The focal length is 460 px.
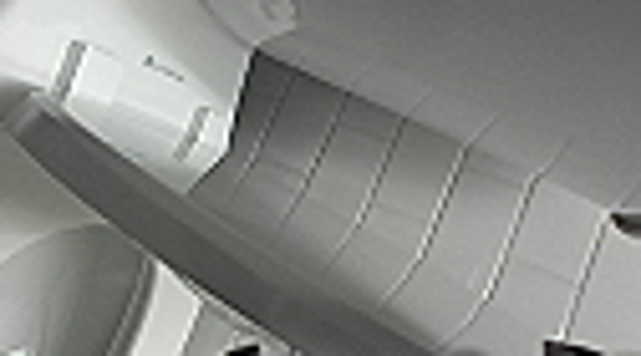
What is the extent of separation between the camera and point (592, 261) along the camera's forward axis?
0.46 meters

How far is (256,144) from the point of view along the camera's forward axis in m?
0.58

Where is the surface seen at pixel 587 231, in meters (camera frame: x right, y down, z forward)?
(0.271, 0.054, 0.464)

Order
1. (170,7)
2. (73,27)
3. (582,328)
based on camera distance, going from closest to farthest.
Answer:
(73,27) → (170,7) → (582,328)

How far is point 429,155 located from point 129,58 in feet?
1.09

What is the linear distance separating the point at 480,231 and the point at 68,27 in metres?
0.42

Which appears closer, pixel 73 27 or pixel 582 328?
pixel 73 27

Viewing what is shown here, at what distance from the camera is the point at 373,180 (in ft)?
1.74

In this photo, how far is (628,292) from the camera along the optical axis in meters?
0.45

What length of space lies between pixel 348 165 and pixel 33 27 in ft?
1.17

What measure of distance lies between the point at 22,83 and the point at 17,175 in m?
0.06

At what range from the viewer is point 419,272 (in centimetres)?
50.3

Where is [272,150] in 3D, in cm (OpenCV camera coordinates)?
(-6.1, -3.5, 57.3)

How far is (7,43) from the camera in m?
0.24

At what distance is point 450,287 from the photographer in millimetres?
492

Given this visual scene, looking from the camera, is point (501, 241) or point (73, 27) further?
point (501, 241)

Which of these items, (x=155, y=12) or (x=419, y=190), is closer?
(x=155, y=12)

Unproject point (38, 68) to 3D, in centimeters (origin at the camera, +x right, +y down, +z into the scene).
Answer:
(-16.1, -6.2, 25.8)

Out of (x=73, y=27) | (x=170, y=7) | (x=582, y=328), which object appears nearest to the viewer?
(x=73, y=27)

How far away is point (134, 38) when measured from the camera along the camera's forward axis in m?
0.31

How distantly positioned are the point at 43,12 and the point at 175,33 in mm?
102

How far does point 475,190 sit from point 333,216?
162 mm

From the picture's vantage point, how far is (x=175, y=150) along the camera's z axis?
0.39m
